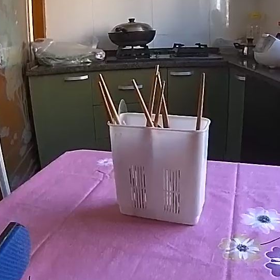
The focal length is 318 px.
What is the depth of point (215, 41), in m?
2.39
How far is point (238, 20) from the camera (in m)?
2.36
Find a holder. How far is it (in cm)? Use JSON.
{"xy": [160, 168], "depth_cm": 45.3}
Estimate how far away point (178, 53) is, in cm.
206.7
